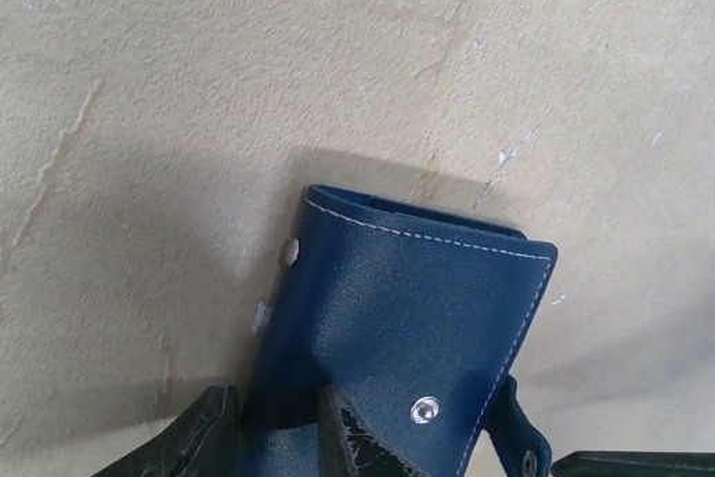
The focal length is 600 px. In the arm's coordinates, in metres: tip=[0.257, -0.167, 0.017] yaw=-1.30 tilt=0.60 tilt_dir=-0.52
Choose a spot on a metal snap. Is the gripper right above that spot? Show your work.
Metal snap: pixel (422, 411)
Spot straight below the gripper: (273, 394)
Gap right in the image ≈ 0.045 m
Gap up in the image ≈ -0.016 m
Image right, in the arm's axes = (cos(yaw), sin(yaw)) = (cos(-1.30), sin(-1.30)) = (0.267, -0.964)
Image up, in the arm's axes = (-sin(yaw), cos(yaw)) = (0.964, 0.267)
Move = gap right × image right + gap up × image up = 0.045 × (0.267, -0.964) + (-0.016) × (0.964, 0.267) = (-0.003, -0.048) m
Goal = tip + move = (0.257, -0.167) + (-0.003, -0.048) = (0.254, -0.215) m
Distance to move = √((-0.003)² + (-0.048)²) = 0.048 m
Lined up (within 0.02 m)? 0.048 ≥ 0.02, so no
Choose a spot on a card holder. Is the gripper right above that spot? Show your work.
Card holder: pixel (414, 282)
Spot straight below the gripper: (273, 394)
Gap right in the image ≈ 0.037 m
Gap up in the image ≈ 0.026 m
Image right, in the arm's axes = (cos(yaw), sin(yaw)) = (cos(-1.30), sin(-1.30)) = (0.267, -0.964)
Image up, in the arm's axes = (-sin(yaw), cos(yaw)) = (0.964, 0.267)
Move = gap right × image right + gap up × image up = 0.037 × (0.267, -0.964) + 0.026 × (0.964, 0.267) = (0.035, -0.029) m
Goal = tip + move = (0.257, -0.167) + (0.035, -0.029) = (0.292, -0.196) m
Distance to move = √(0.035² + (-0.029)²) = 0.045 m
Lined up (within 0.02 m)? 0.045 ≥ 0.02, so no
